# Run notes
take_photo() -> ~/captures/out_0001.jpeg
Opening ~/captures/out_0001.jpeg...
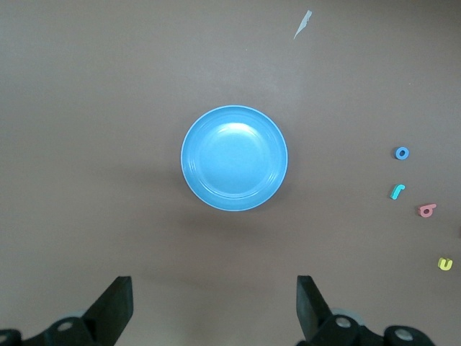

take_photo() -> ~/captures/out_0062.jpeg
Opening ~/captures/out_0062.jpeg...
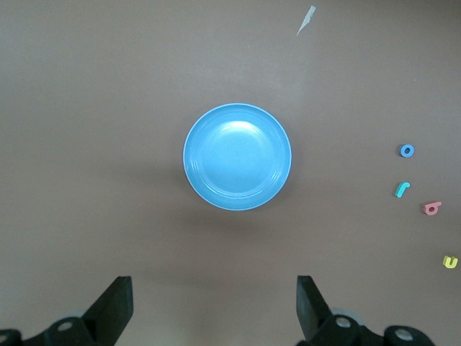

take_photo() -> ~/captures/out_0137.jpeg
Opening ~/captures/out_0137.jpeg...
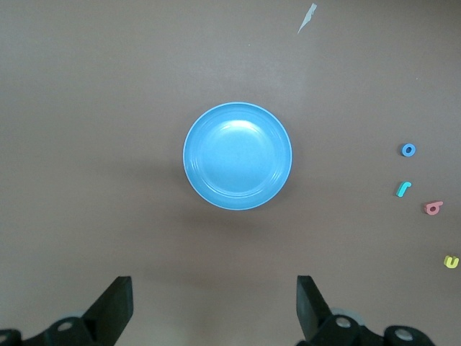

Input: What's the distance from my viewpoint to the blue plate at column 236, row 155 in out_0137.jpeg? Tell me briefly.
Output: Estimated at 52.3 centimeters.
